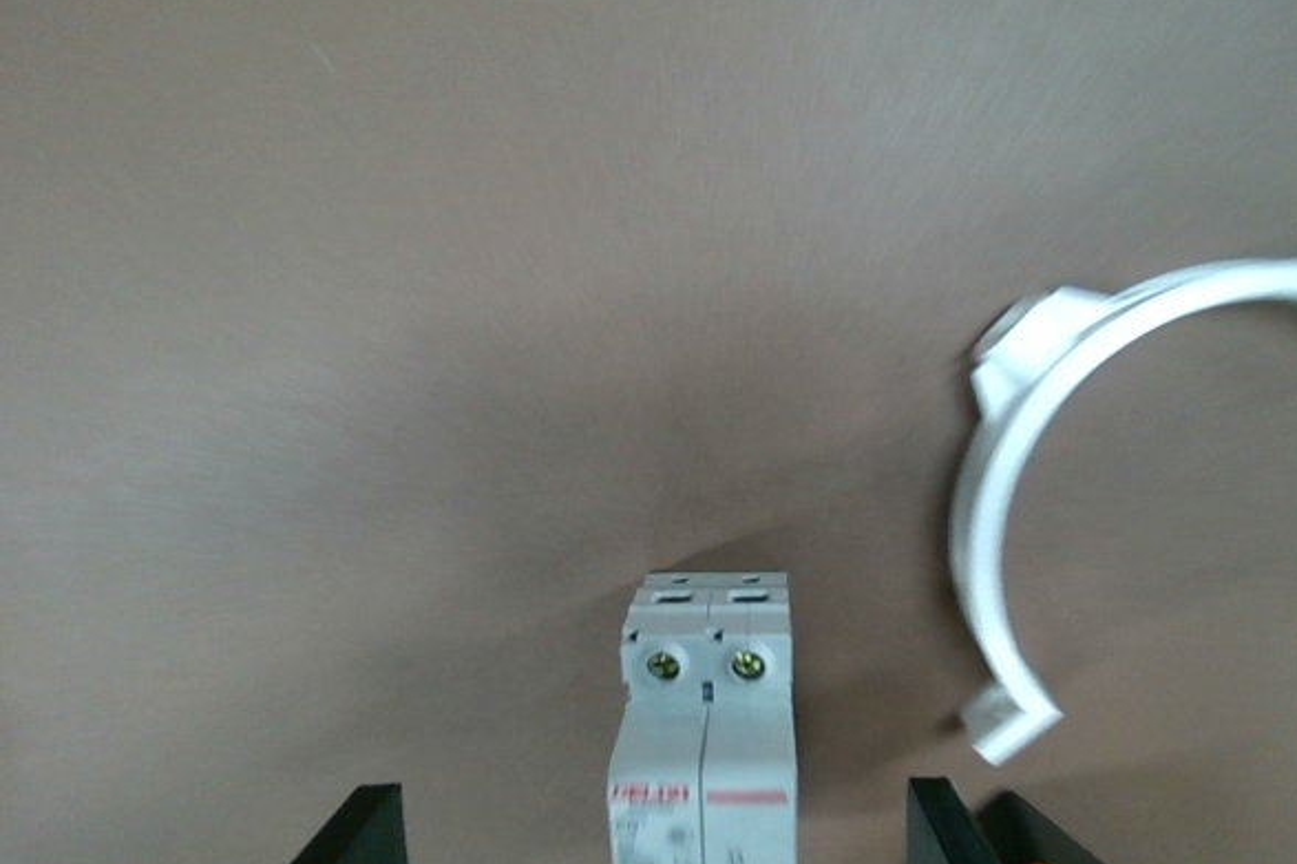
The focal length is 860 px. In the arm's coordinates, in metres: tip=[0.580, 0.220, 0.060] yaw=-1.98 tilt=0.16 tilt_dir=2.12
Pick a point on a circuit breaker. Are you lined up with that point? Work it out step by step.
Circuit breaker: pixel (703, 792)
Going straight down, the gripper lands at: (656, 793)
Error right in the image ≈ 0.009 m
Error up in the image ≈ 0.001 m
Image right, in the arm's axes = (cos(yaw), sin(yaw)) = (cos(-1.98), sin(-1.98)) = (-0.398, -0.917)
Image up, in the arm's axes = (-sin(yaw), cos(yaw)) = (0.917, -0.398)
Move = error right × image right + error up × image up = 0.009 × (-0.398, -0.917) + 0.001 × (0.917, -0.398) = (-0.003, -0.009) m
Goal = tip + move = (0.580, 0.220) + (-0.003, -0.009) = (0.577, 0.211) m
Length of the move = √((-0.003)² + (-0.009)²) = 0.009 m
Lined up (within 0.02 m)? 0.009 < 0.02, so yes
